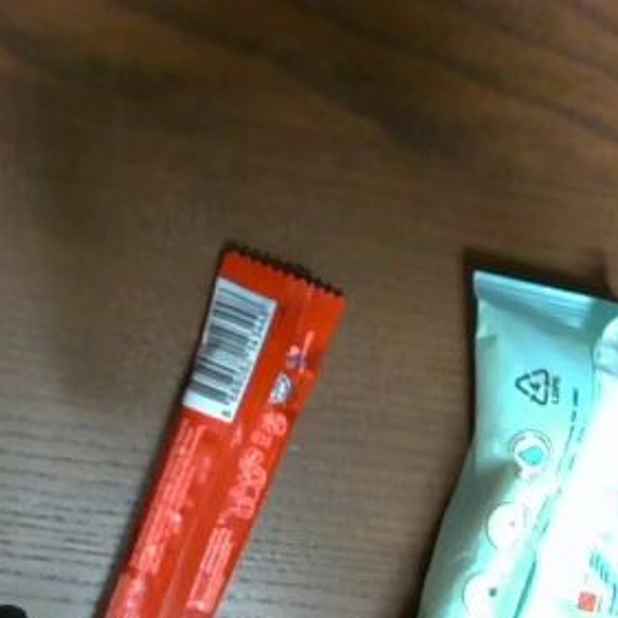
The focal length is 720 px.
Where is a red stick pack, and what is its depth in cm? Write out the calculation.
Location: (273, 311)
Edge pixels: (139, 522), (236, 558)
Apparent size = sqrt((236 - 139)^2 + (558 - 522)^2) = 103 px
Physical size ≈ 2.7 cm
Depth = focal length * physical size / apparent size = 720 * 2.7 / 103 = 18.9 cm
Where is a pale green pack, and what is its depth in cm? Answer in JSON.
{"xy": [601, 383], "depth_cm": 18.5}
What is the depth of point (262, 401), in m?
0.182
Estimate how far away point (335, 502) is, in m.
0.200
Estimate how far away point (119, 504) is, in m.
0.187
